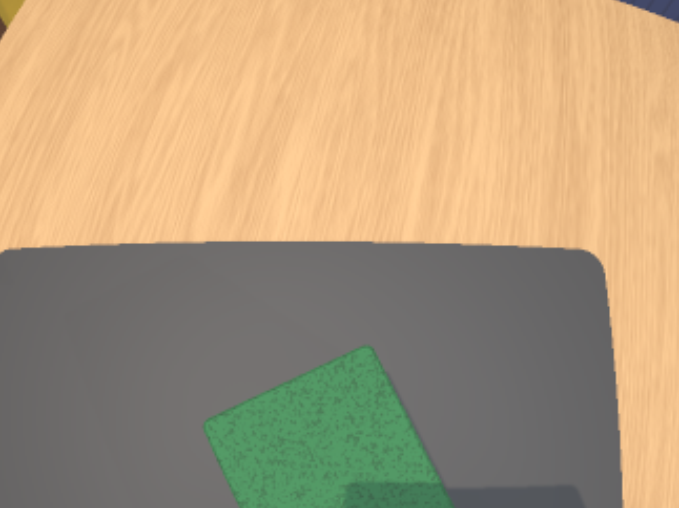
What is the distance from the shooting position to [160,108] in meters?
0.251

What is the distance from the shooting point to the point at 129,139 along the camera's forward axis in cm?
24.5

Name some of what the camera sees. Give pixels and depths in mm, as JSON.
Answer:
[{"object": "sponge", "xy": [347, 485], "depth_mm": 155}]

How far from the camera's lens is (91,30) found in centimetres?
27.2

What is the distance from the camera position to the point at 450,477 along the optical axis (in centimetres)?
19.1

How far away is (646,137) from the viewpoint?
247mm

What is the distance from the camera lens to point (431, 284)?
21.8 cm

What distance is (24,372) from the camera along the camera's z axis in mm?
207
